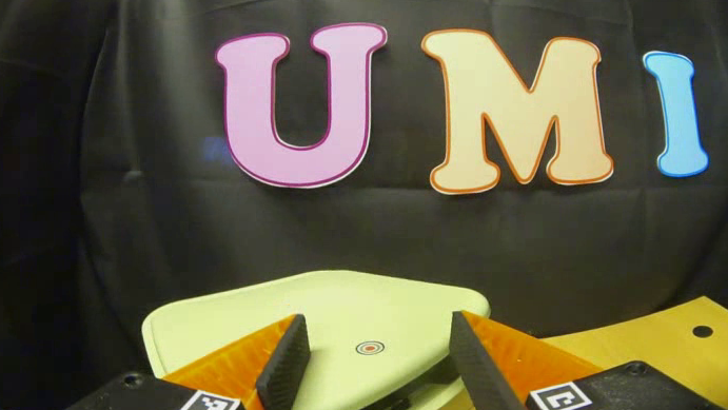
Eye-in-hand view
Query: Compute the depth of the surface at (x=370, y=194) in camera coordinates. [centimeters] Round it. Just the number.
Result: 53
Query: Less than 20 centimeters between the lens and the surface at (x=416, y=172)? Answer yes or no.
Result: No
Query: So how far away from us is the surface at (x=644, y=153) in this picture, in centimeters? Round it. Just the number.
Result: 46
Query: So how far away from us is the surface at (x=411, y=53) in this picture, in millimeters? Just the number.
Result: 476
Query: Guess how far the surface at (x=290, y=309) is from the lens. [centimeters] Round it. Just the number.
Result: 22
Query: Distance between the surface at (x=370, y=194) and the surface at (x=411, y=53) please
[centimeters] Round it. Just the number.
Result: 27
